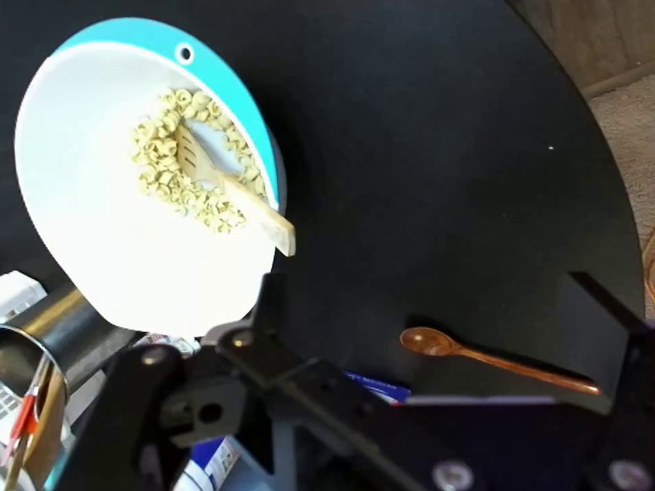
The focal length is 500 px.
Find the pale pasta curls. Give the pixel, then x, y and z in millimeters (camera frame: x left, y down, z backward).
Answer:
(155, 164), at (208, -99, -610)

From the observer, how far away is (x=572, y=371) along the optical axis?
568 millimetres

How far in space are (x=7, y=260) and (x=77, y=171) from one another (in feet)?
1.348

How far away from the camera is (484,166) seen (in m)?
0.506

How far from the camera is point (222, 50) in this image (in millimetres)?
551

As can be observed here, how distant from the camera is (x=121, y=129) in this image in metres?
0.566

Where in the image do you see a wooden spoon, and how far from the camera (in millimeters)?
(503, 362), 586 millimeters

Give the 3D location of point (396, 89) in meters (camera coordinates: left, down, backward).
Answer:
(-0.069, -0.157, -0.505)

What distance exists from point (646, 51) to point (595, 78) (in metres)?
0.107

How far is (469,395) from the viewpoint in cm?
63.0

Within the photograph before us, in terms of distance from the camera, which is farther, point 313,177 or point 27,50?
point 27,50

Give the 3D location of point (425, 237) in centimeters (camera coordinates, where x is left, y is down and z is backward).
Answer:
(-11.0, -0.9, -56.2)

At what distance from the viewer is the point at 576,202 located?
1.607 feet

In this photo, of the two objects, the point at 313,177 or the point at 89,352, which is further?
the point at 89,352

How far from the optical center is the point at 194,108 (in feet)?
1.848

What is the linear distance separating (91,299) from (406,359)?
15.12 inches

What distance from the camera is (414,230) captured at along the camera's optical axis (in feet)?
1.848

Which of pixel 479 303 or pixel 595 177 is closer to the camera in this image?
pixel 595 177

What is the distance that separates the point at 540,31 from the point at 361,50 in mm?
831

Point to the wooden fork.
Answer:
[241, 198]
